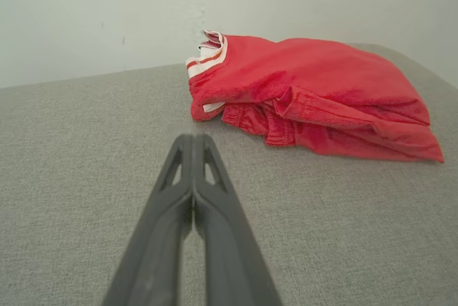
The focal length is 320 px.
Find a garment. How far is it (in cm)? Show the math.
Pixel: (309, 90)
Endpoints: (189, 86), (426, 106)
Span in pixels = sqrt((426 - 189)^2 + (106 - 86)^2) = 238 px
Actual span: about 19.8 cm
Depth = focal length * actual span / span in pixels = 320 * 19.8 / 238 = 26.6 cm
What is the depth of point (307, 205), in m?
0.229
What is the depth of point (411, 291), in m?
0.177
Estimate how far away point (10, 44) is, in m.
0.578
